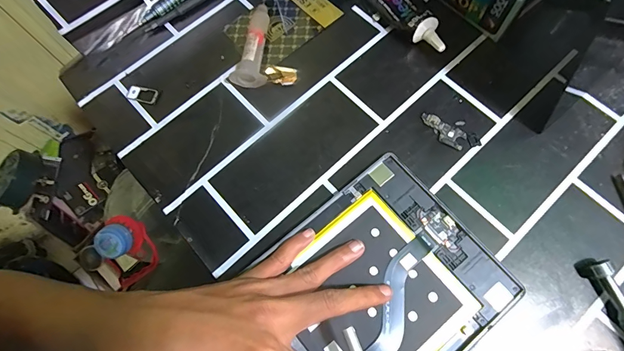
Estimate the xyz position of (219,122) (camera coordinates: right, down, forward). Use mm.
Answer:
(-84, -48, 333)

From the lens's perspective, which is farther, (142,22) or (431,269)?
(142,22)

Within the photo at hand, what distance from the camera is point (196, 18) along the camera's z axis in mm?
374

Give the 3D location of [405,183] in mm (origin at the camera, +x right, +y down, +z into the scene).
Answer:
(78, 6, 305)

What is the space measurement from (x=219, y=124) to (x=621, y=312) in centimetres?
34.2

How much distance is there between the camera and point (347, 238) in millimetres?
293

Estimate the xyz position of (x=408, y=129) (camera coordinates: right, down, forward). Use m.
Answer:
(0.086, -0.042, 0.326)

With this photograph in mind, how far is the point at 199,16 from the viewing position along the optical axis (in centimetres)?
37.4

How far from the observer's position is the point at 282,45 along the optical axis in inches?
14.19

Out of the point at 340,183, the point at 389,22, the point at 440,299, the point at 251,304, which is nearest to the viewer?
the point at 251,304

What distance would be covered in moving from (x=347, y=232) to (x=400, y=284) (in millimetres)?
56

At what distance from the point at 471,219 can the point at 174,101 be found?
282 millimetres

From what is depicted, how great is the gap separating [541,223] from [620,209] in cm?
6.4

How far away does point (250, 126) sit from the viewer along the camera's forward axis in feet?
1.081

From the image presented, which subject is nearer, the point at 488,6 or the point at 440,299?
the point at 440,299

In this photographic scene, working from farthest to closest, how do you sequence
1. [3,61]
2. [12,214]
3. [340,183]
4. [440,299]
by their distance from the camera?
[12,214], [3,61], [340,183], [440,299]

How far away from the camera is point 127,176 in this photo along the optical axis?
78.6 centimetres

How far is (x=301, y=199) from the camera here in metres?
0.309

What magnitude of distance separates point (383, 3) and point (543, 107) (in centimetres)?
17.8

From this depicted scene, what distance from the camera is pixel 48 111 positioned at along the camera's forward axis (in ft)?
3.310

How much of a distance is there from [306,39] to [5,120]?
977mm

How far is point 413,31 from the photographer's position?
340 millimetres

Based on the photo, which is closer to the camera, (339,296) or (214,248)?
(339,296)
